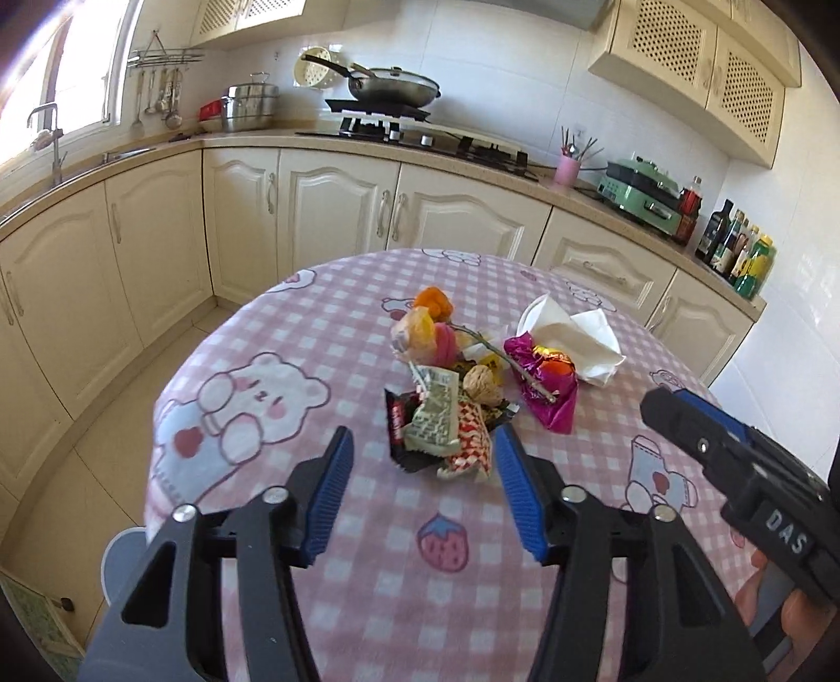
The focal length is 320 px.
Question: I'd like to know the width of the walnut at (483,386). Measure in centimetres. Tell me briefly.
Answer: The walnut at (483,386) is roughly 3.0 centimetres across.

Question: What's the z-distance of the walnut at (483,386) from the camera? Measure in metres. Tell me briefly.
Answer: The walnut at (483,386) sits 0.204 metres from the camera.

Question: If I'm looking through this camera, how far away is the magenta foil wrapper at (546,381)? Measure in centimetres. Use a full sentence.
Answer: The depth of the magenta foil wrapper at (546,381) is 21.2 centimetres.

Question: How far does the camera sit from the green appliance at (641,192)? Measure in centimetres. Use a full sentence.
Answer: In camera coordinates, the green appliance at (641,192) has a depth of 70.2 centimetres.

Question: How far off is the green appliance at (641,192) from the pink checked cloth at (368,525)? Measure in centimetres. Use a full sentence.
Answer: The actual distance between the pink checked cloth at (368,525) and the green appliance at (641,192) is close to 102.8 centimetres.

